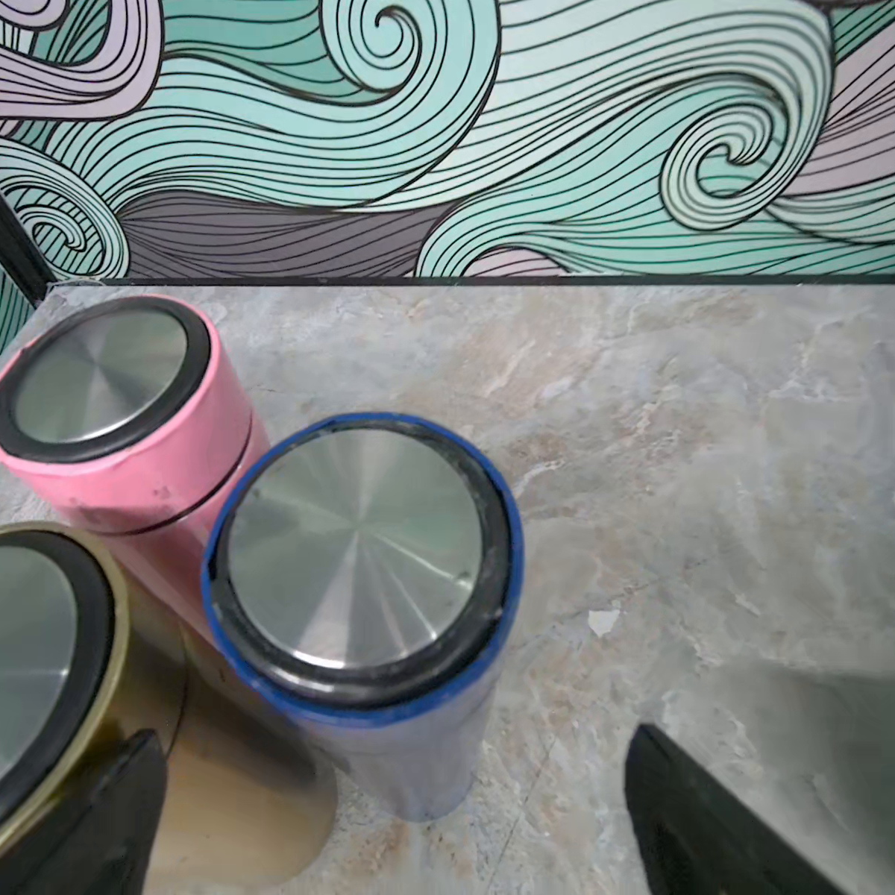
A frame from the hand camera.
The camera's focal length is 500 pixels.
Input: If the gripper moved sideways into the pink tumbler located at [122, 424], which side of the gripper, left or right, would lead into the contact, as the camera sees it?
Output: Left.
Input: If the steel lid located at [361, 576] were spun around to face directly away from the pink tumbler located at [122, 424], which side of the picture would it be facing, right or left?
Output: Right.
Input: If rows were numbered upward starting from the bottom edge, which of the steel lid located at [361, 576] or the pink tumbler located at [122, 424] would be in a higher-numbered row?
Output: The pink tumbler.
